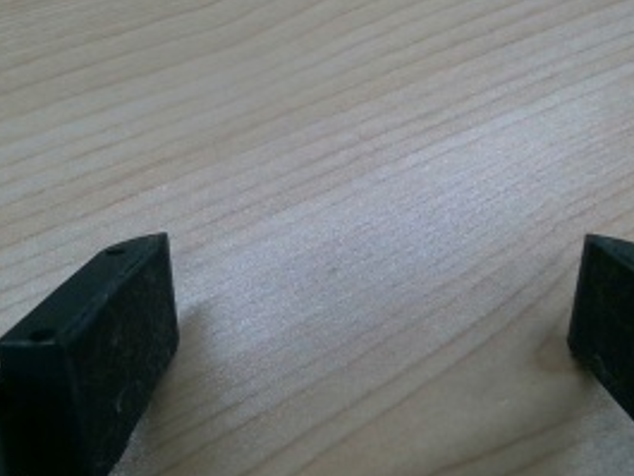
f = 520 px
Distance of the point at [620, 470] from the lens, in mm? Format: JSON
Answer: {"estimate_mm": 92}
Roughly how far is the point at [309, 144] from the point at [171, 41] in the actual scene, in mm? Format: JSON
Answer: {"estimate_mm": 53}
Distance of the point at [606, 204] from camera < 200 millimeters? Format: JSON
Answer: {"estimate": true}
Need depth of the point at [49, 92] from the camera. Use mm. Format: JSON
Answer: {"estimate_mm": 136}
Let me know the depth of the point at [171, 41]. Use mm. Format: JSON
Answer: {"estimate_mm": 144}
